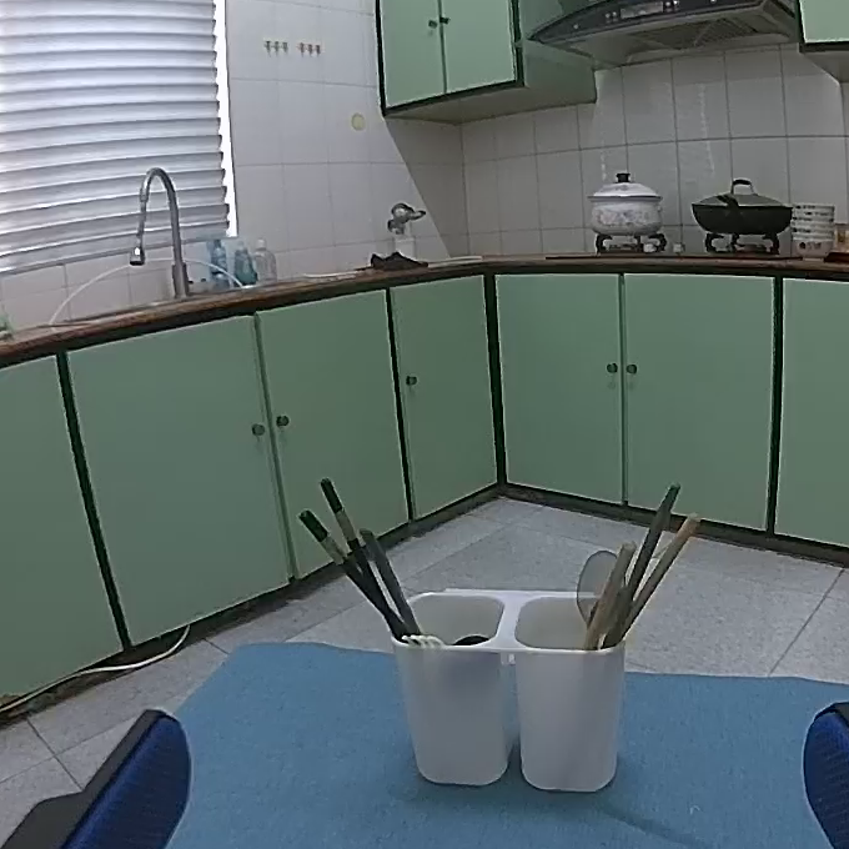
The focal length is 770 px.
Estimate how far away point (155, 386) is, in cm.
156.0
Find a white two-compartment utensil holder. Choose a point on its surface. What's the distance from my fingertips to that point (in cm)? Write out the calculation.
Where the fingertips would meet: at (502, 705), depth: about 12.9 cm
White two-compartment utensil holder: at (533, 632), depth: about 51.2 cm
Forward = object depth - fingertip depth = 51.2 - 12.9 = 38.3 cm
Right of the fingertips: about 2.4 cm
Down from the fingertips: about 5.7 cm
Total distance = sqrt(forward^2 + right^2 + down^2) = sqrt(38.3^2 + 2.4^2 + 5.7^2) = 38.8 cm
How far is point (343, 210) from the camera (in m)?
2.529
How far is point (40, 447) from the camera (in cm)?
137.7
